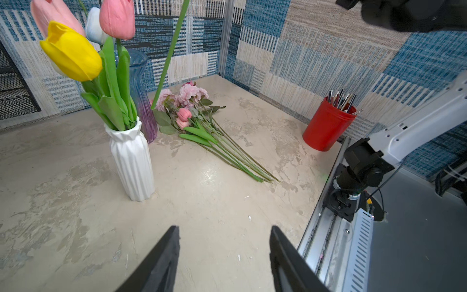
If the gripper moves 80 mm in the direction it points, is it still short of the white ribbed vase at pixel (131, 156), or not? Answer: Yep.
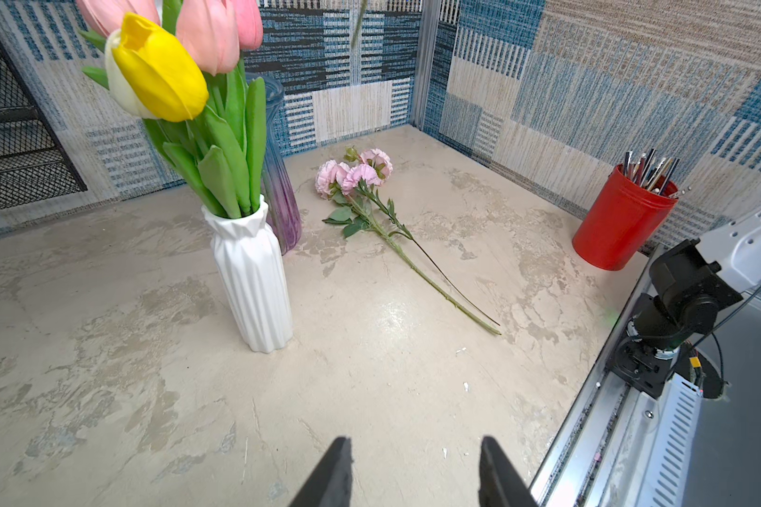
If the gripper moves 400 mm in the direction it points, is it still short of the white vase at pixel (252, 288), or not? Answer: Nope.
